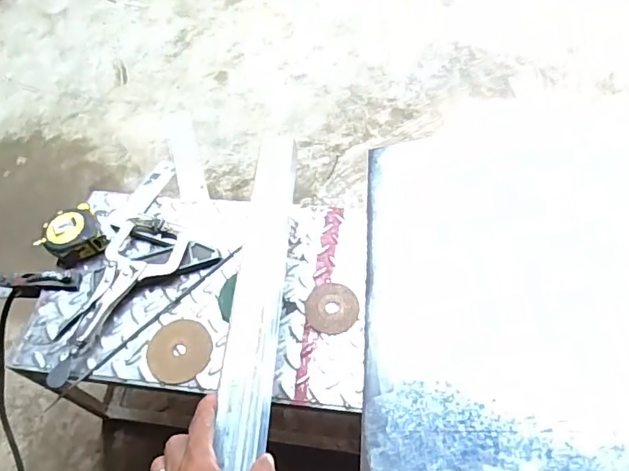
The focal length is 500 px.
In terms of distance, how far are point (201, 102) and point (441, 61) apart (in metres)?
0.666

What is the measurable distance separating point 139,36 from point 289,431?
127.5 cm

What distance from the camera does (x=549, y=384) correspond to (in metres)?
0.545

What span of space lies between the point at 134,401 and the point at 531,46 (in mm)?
1327

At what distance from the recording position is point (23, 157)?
1.298 m

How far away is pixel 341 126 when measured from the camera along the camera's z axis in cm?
126.7

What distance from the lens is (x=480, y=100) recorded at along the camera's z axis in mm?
1287

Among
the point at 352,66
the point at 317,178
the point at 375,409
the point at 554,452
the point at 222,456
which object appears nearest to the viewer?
the point at 222,456

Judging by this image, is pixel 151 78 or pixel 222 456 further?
pixel 151 78

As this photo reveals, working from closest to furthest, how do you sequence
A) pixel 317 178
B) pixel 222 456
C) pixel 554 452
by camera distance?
pixel 222 456, pixel 554 452, pixel 317 178

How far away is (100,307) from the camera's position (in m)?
0.678

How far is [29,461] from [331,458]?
1.738 ft

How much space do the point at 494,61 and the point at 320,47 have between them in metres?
0.487

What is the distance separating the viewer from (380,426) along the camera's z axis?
0.576 meters

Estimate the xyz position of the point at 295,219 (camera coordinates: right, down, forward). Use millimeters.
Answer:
(-28, -25, 753)

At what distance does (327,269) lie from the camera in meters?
0.696

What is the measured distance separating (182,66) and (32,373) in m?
1.035

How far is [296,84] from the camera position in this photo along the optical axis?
136.3 centimetres

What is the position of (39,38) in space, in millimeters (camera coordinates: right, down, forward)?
(-910, -651, 1640)

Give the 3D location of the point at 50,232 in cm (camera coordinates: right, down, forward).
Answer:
(-38.7, -0.4, 72.8)

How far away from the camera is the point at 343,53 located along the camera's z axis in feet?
4.644

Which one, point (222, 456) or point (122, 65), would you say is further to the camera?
point (122, 65)

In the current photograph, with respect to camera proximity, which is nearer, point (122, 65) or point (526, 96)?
point (526, 96)
